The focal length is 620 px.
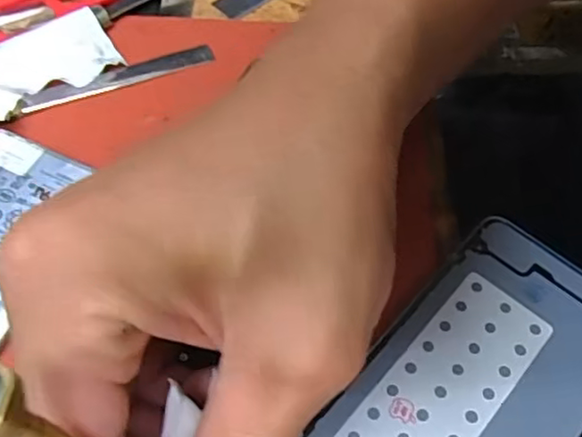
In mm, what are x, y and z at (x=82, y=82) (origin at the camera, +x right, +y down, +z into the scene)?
(-90, -59, 271)

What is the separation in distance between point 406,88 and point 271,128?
0.041 meters

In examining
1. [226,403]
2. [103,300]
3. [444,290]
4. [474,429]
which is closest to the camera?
[103,300]

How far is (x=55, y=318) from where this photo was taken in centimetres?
11.7

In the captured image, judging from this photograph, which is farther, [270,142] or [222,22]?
[222,22]

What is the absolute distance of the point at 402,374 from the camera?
0.665ft

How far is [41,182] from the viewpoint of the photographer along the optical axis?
0.787 ft

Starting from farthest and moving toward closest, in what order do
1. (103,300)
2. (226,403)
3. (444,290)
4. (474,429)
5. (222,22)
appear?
(222,22), (444,290), (474,429), (226,403), (103,300)

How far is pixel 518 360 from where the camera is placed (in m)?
0.206

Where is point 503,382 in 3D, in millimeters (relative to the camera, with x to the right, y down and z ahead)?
(70, 54, 202)

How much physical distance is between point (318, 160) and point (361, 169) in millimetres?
11

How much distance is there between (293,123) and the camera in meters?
0.138

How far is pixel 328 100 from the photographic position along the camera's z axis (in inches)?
5.63

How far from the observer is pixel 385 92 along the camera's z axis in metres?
0.150

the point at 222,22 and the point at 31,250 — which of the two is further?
the point at 222,22

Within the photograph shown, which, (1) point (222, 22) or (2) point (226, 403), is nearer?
(2) point (226, 403)

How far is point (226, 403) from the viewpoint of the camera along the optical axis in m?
0.142

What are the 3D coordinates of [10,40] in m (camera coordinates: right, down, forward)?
(-0.121, -0.076, 0.272)

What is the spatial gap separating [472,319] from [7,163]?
0.608 feet

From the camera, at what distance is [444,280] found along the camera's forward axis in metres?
0.223

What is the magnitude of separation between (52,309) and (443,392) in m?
0.132

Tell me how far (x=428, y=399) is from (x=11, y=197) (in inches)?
6.64

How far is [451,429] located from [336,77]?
0.118 metres
